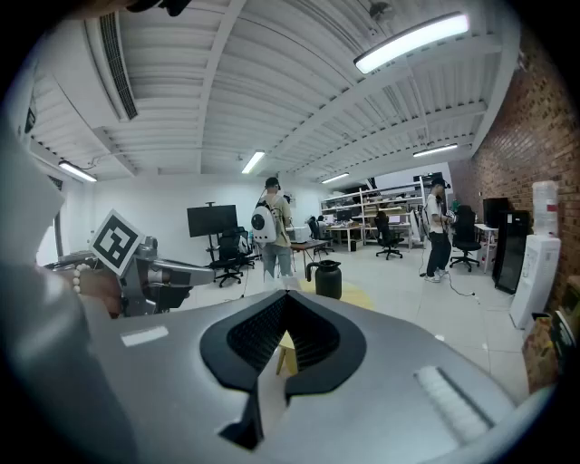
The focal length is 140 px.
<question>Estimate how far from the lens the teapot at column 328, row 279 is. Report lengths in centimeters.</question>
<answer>~61.1 centimeters</answer>
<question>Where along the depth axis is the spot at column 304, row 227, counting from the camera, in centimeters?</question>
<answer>~236.2 centimeters</answer>
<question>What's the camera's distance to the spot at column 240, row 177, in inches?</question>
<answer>~163.4 inches</answer>
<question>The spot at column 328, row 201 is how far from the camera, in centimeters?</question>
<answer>~593.8 centimeters</answer>
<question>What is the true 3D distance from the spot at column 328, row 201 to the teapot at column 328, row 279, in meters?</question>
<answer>~5.740 meters</answer>
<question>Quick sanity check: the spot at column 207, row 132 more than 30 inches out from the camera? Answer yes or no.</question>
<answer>yes</answer>
